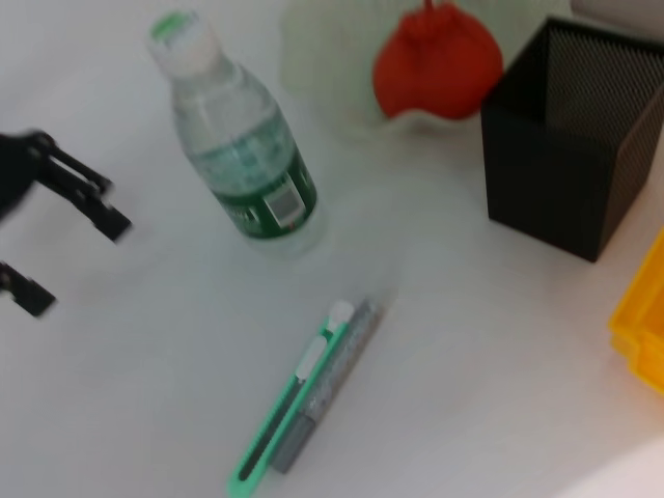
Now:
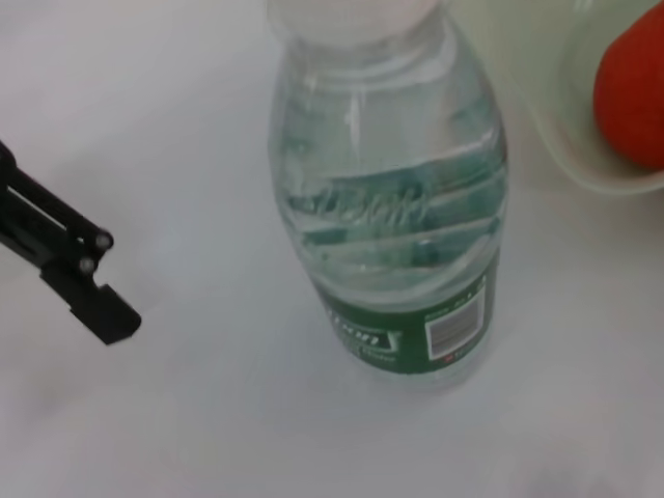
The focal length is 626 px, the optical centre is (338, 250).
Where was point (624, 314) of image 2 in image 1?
[392, 203]
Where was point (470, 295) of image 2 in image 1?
[281, 182]
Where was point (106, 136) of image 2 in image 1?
[103, 152]
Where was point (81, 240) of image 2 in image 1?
[100, 188]
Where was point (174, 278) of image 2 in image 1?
[152, 223]
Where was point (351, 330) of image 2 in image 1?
[234, 214]
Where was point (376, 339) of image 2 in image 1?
[246, 215]
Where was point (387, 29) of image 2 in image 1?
[202, 72]
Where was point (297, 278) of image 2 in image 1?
[222, 213]
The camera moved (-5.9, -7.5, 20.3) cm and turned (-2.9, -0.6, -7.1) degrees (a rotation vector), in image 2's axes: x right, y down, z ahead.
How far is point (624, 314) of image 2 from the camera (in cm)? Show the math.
Match in image 1: (392, 203)
Lens distortion: small
With the camera's turn undone = (392, 203) rotated by (2.9, 0.6, 7.1) degrees = (406, 179)
Parallax in x = 406 - 624 = -218 px
Pixels from centre = 406 - 338 = 68 px
Depth = (focal length · move right - pixels from centre · move ahead) / parallax = (626 · (-5.9) - 68 · 20.3) / (-218) = (-3693.4 - 1380.4) / (-218) = -5073.8 / (-218) = 23.3 cm
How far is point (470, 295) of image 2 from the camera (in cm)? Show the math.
Match in image 1: (281, 182)
Lens distortion: small
With the camera's turn undone = (281, 182) rotated by (2.9, 0.6, 7.1) degrees = (298, 144)
Parallax in x = 298 - 470 = -172 px
Pixels from centre = 298 - 338 = -40 px
Depth = (focal length · move right - pixels from centre · move ahead) / parallax = (626 · (-5.9) - (-40) · 20.3) / (-172) = (-3693.4 - (-812)) / (-172) = -2881.4 / (-172) = 16.8 cm
